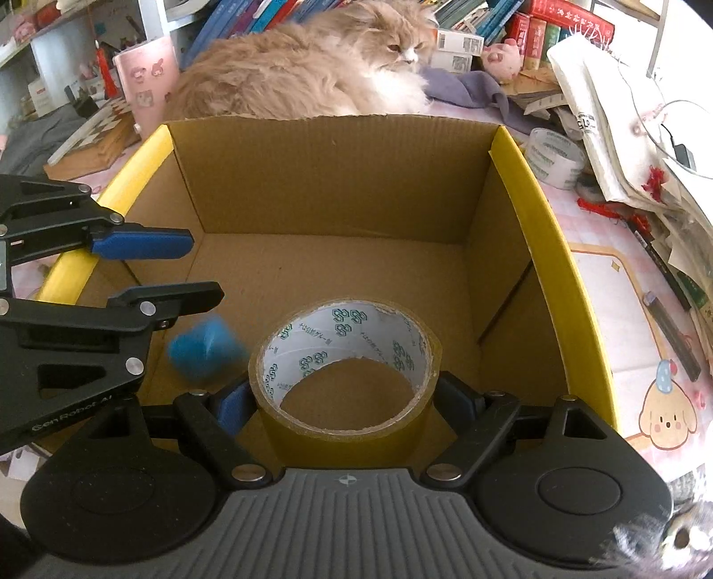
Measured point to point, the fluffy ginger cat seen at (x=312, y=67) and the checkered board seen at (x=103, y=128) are 37.9cm apart.
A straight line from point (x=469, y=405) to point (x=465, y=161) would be 17.6cm long.
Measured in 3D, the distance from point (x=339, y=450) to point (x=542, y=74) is 66.4cm.
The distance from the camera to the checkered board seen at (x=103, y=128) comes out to 38.5cm.
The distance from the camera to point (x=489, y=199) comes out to 20.6cm.
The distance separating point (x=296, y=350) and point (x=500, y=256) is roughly 13.3cm.
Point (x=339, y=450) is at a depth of 9.8cm.
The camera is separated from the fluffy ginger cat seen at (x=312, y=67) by 27.8cm.
